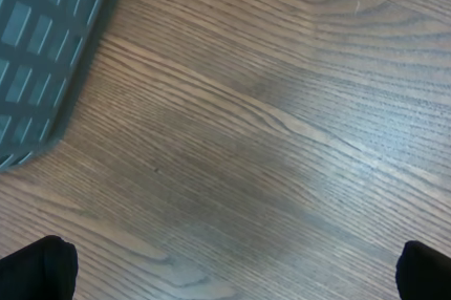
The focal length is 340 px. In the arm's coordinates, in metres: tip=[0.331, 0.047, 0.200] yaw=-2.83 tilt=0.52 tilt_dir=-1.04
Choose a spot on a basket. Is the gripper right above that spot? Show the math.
Basket: pixel (4, 7)
Where the gripper would land: (260, 187)
Offset right in the picture: about -0.140 m
Offset up in the picture: about 0.110 m
Picture right, in the arm's axes = (cos(yaw), sin(yaw)) = (cos(-2.83), sin(-2.83)) = (-0.952, -0.307)
Picture up, in the arm's axes = (-sin(yaw), cos(yaw)) = (0.307, -0.952)
Move = offset right * picture right + offset up * picture up = -0.140 * (-0.952, -0.307) + 0.110 * (0.307, -0.952) = (0.167, -0.062) m
Goal = tip + move = (0.331, 0.047) + (0.167, -0.062) = (0.498, -0.015) m
Distance to move = sqrt(0.167^2 + (-0.062)^2) = 0.178 m
Lined up (within 0.02 m)? 0.178 >= 0.02, so no
